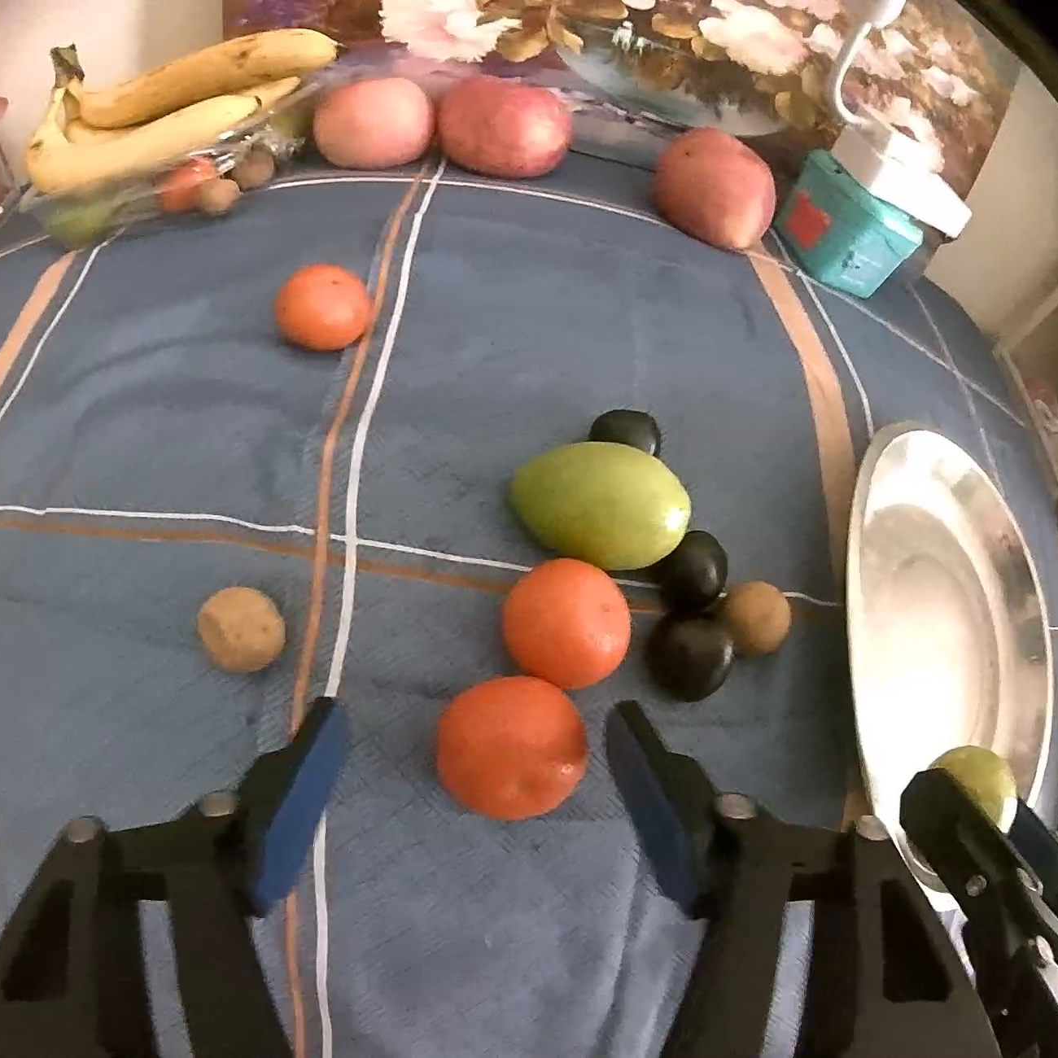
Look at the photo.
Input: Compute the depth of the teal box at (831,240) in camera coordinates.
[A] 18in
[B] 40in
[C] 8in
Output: [C] 8in
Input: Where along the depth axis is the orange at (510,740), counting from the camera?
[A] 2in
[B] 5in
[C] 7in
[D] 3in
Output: [B] 5in
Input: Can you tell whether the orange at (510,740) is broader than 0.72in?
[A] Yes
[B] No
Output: [A] Yes
